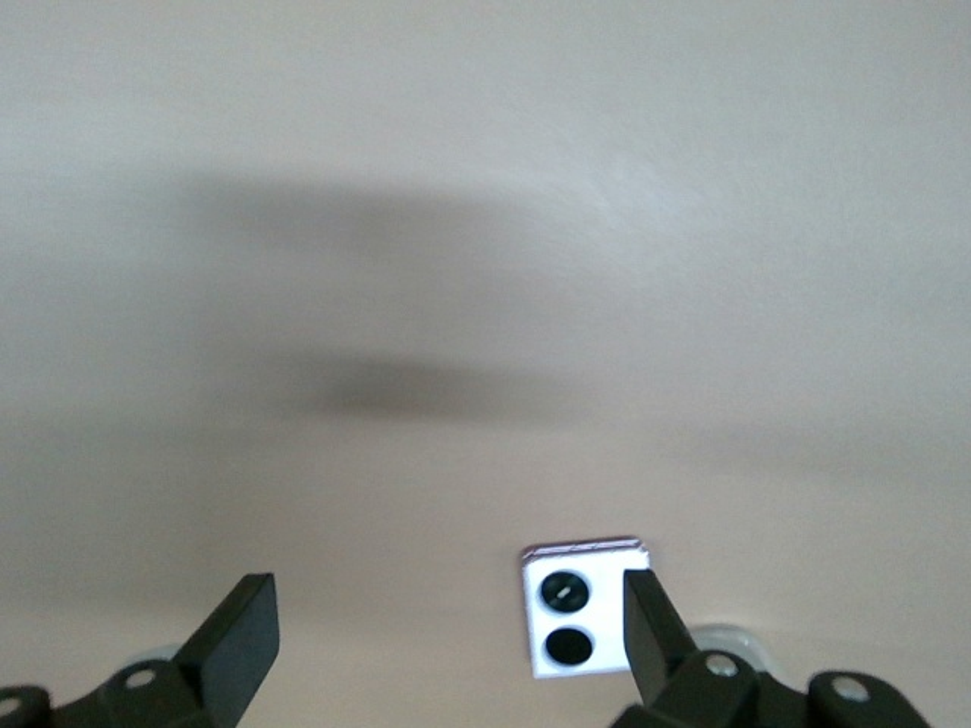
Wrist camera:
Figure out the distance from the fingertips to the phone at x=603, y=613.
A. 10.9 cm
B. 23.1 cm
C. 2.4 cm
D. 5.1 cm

B

